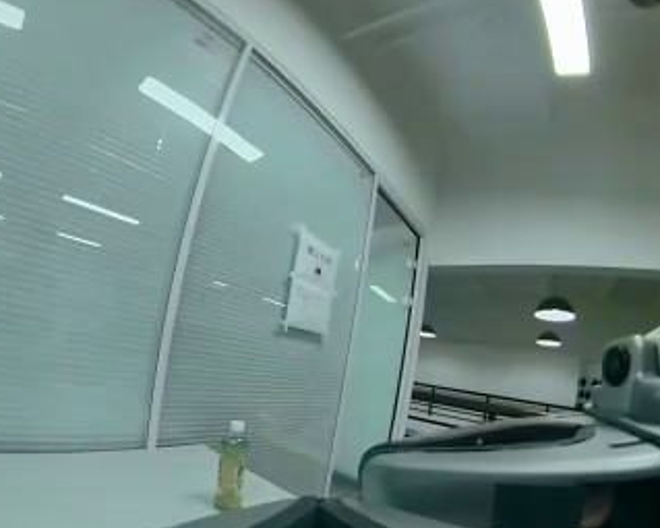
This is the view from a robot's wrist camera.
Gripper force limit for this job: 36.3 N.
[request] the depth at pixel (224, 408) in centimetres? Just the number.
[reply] 105.2
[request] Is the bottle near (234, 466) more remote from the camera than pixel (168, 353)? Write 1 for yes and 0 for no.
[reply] 0
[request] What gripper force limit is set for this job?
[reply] 36.3 N
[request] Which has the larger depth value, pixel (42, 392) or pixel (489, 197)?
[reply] pixel (489, 197)
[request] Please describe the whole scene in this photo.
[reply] The view shows an indoor space with a tilted frosted-glass partition that has papers posted on it. A clear bottle with a white cap stands on a pale surface in front of the glass. On the right are dark hanging lamps, a railing and part of some grey equipment.
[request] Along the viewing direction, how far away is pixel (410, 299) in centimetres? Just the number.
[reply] 265.3
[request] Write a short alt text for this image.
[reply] A capped bottle on a white surface beside a frosted-glass partition, seen at a tilt.
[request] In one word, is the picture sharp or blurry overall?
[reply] Blurry
